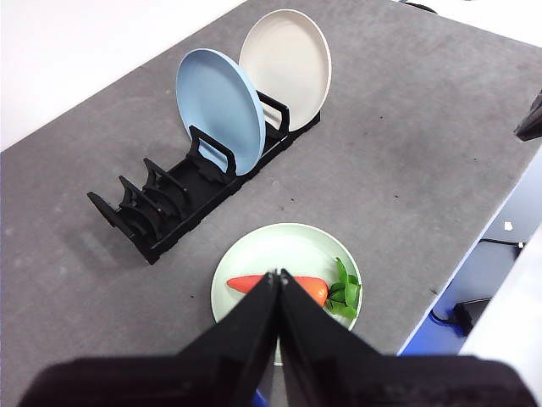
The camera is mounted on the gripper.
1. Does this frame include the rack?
Yes
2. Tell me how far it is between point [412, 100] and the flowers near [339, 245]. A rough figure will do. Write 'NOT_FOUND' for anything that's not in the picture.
NOT_FOUND
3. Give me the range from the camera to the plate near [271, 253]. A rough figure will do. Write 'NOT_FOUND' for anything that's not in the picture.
About 0.56 m
